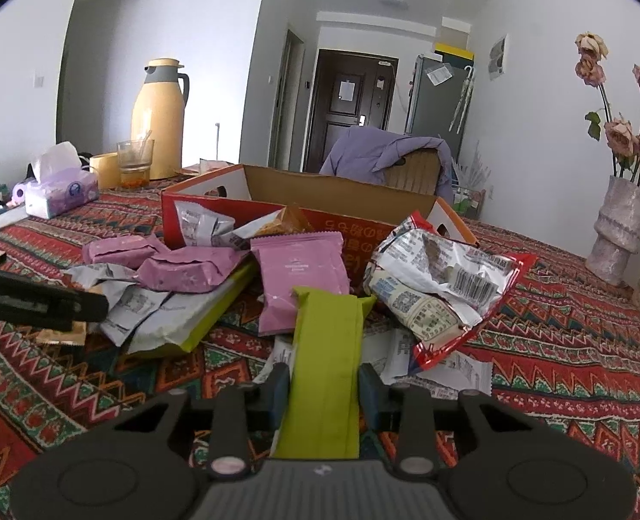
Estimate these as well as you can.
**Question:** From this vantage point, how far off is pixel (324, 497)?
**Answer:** 0.043 m

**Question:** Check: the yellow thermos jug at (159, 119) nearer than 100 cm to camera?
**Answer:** yes

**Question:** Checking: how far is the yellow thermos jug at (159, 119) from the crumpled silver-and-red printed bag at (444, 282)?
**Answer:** 0.742 m

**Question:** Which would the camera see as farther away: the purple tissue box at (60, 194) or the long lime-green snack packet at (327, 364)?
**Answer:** the purple tissue box

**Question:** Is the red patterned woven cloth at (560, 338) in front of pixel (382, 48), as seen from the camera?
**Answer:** yes

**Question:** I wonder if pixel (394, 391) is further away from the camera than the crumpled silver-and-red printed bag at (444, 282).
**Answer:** no

